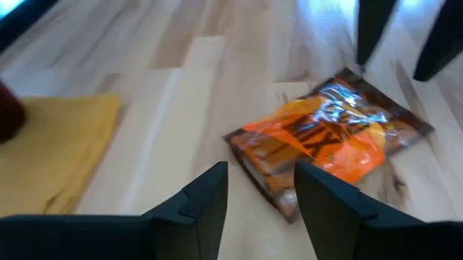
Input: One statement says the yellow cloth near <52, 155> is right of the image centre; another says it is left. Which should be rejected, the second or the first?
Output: The first
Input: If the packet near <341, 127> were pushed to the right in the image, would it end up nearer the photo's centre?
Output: No
